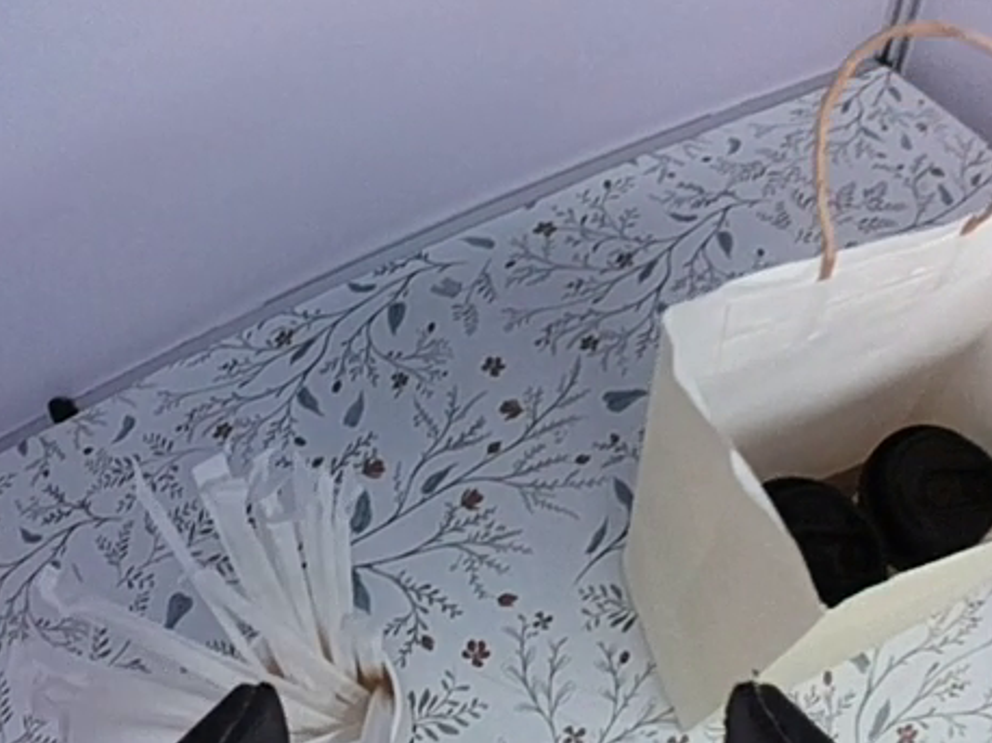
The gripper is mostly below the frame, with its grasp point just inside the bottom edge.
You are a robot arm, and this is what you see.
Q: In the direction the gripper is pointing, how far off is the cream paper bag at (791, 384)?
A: 0.211m
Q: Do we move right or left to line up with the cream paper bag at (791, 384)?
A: right
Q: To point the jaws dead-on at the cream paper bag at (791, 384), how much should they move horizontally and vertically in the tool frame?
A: right by 0.127m / down by 0.059m
